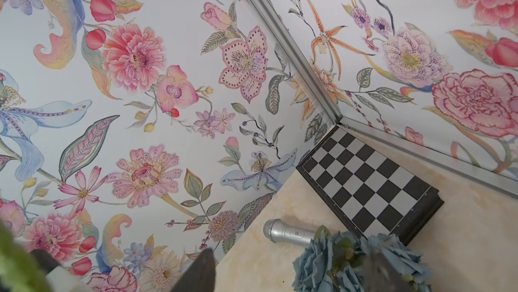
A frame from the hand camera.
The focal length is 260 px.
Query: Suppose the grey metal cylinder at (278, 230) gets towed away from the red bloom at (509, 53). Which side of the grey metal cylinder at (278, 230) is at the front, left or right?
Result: left
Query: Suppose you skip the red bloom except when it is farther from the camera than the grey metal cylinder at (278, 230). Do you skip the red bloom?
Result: yes
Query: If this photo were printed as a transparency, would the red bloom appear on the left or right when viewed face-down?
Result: left
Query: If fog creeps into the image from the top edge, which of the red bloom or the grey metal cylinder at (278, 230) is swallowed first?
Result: the red bloom
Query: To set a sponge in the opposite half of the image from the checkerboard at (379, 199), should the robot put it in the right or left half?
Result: left
